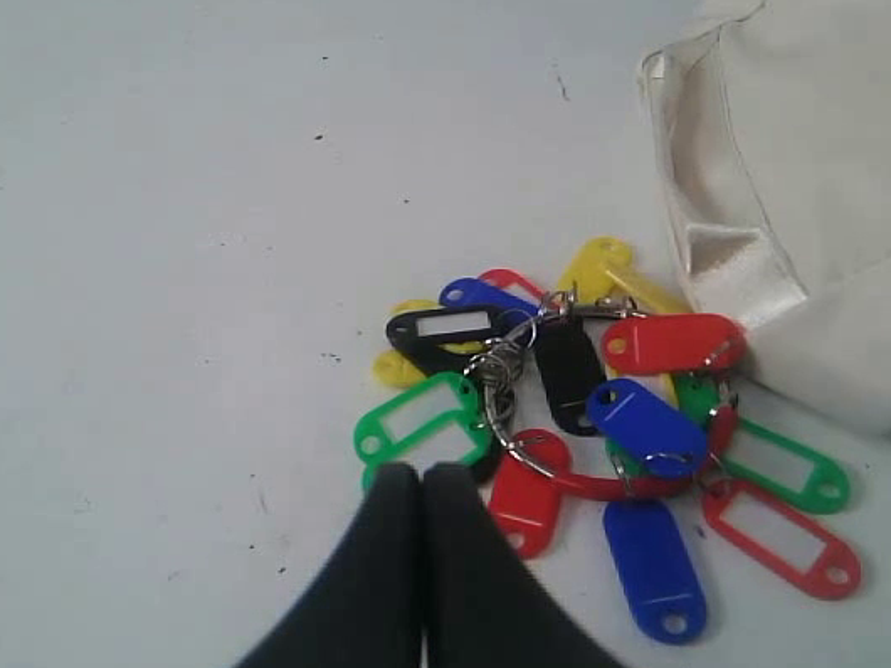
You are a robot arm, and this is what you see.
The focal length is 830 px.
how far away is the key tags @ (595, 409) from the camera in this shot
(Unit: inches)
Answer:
11.2 in
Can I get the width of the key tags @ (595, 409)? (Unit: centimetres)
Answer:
2.2 cm
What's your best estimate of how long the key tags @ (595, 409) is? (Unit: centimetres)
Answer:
4.4 cm
